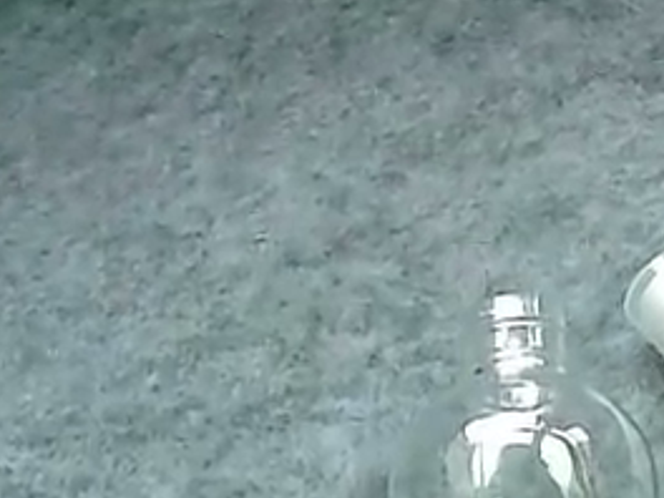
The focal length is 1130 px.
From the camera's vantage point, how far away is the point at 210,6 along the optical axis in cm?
29.3

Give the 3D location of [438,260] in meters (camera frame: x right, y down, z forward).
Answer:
(0.021, 0.002, 0.224)

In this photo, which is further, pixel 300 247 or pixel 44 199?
pixel 44 199

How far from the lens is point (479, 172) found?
9.24 inches

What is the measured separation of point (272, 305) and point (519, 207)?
5.3 cm

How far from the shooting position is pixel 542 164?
0.231 metres

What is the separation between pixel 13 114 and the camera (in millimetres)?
289

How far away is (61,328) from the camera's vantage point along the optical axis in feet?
0.797

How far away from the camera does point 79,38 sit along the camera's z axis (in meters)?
0.300

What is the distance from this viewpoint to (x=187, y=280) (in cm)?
24.1

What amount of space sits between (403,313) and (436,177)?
0.111 feet

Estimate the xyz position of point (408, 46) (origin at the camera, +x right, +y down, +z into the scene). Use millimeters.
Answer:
(18, -45, 263)

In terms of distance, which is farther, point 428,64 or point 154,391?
point 428,64

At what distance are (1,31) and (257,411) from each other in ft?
0.474

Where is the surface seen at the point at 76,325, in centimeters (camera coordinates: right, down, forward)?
(-5.2, 1.6, 24.2)

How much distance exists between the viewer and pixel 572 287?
8.27 inches

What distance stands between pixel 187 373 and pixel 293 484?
3.6 cm

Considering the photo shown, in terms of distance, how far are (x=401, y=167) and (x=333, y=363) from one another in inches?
1.91

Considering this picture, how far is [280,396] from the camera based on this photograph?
0.215 meters

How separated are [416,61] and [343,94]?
1.8 cm
